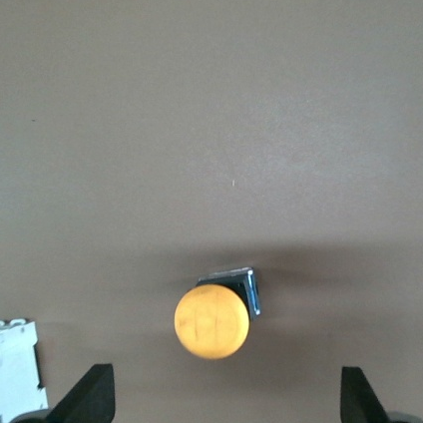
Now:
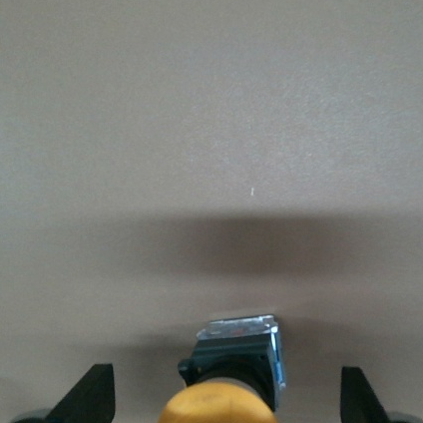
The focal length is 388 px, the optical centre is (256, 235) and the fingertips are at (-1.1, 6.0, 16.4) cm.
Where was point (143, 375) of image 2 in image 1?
[165, 318]
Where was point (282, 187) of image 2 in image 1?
[253, 178]
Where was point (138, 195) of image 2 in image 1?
[156, 188]
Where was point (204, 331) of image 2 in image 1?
[203, 277]
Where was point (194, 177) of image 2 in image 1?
[193, 175]
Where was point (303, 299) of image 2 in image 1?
[271, 255]
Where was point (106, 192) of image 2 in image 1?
[134, 188]
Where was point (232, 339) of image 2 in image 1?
[222, 277]
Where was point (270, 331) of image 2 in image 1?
[247, 273]
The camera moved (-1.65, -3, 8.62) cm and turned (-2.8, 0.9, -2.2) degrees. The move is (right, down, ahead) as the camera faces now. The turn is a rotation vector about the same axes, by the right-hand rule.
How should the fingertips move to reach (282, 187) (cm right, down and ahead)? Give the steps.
Match in image 1: (253, 178)
Lens distortion: small
Corrected for the turn = (253, 178) rotated by (2.8, -0.9, 2.2) degrees = (249, 158)
Disparity in x = 249 - 282 = -33 px
Pixels from centre = 249 - 256 = -7 px
Depth = (focal length · move right - pixels from centre · move ahead) / disparity = (388 · (-1.65) - (-7) · 8.62) / (-33) = (-640.2 - (-60.34)) / (-33) = -579.86 / (-33) = 17.6 cm
Right of the camera = (x - centre x) · depth / focal length = (282 - 256) · 17.6 / 388 = 1.2 cm
Down from the camera = (y - centre y) · depth / focal length = (187 - 235) · 17.6 / 388 = -2.2 cm
Offset = (right, down, depth) - fingertips = (1.2, -2.2, 17.6) - (-1.1, 6.0, 16.4) = (2.3, -8.2, 1.2) cm
If I closed now, would that point be between the fingertips? no
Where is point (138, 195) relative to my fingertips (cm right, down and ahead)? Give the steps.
Match in image 1: (156, 188)
Lens distortion: small
Corrected for the turn = (156, 188) rotated by (2.8, -0.9, 2.2) degrees = (151, 164)
Disparity in y = 164 - 195 = -31 px
Pixels from centre = 164 - 235 = -71 px
Depth = (focal length · move down - pixels from centre · move ahead) / disparity = (388 · (-3) - (-71) · 8.62) / (-31) = (-1164 - (-612.02)) / (-31) = -551.98 / (-31) = 17.8 cm
Right of the camera = (x - centre x) · depth / focal length = (138 - 256) · 17.8 / 388 = -5.4 cm
Down from the camera = (y - centre y) · depth / focal length = (195 - 235) · 17.8 / 388 = -1.8 cm
Offset = (right, down, depth) - fingertips = (-5.4, -1.8, 17.8) - (-1.1, 6.0, 16.4) = (-4.3, -7.8, 1.4) cm
If I closed now, would that point be between the fingertips? no
